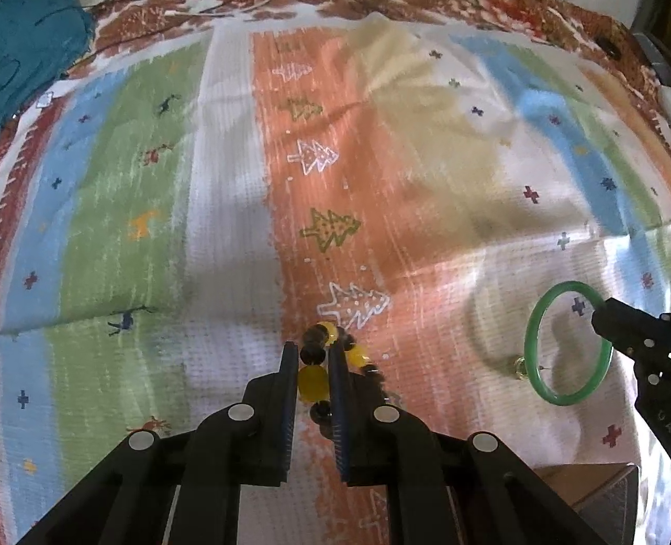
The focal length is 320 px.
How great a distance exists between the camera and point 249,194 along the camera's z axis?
0.23 meters

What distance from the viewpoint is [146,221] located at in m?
0.22

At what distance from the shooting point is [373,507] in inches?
5.90

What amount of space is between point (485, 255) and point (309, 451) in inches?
6.81

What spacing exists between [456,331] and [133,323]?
209 millimetres

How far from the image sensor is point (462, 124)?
28.2cm

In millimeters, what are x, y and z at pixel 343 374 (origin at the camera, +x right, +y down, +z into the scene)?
(3, 31, 96)

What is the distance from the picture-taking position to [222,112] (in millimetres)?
270

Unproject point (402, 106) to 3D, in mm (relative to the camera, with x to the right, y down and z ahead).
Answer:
(70, -167, 289)

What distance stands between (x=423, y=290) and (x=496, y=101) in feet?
0.92

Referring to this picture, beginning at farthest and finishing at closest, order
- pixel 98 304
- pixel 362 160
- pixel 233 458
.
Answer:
pixel 362 160 → pixel 98 304 → pixel 233 458

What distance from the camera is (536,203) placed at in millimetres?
246

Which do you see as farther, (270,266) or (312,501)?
(270,266)

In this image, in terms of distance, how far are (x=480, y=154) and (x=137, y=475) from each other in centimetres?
31.9

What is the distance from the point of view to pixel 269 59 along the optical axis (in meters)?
0.31

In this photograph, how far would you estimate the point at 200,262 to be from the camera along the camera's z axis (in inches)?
8.08

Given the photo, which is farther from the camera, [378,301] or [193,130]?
[193,130]

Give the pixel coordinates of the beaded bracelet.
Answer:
[313, 381]
